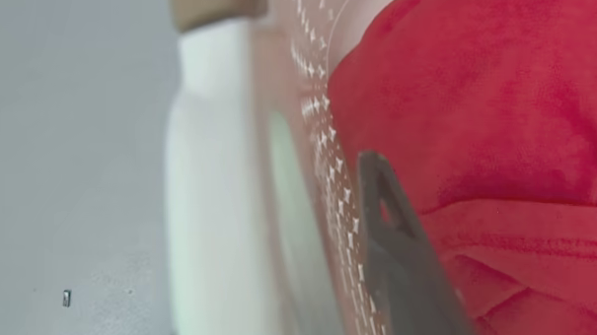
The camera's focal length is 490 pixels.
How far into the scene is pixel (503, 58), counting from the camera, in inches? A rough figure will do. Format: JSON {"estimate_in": 7}
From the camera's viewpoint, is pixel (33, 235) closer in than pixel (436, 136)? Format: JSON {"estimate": false}
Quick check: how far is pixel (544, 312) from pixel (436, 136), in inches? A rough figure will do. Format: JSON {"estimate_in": 3}
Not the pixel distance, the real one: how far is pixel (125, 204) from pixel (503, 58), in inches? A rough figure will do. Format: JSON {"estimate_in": 9}
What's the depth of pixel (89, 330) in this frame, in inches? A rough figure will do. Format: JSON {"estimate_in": 12}
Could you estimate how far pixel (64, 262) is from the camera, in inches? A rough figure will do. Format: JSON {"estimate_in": 12}
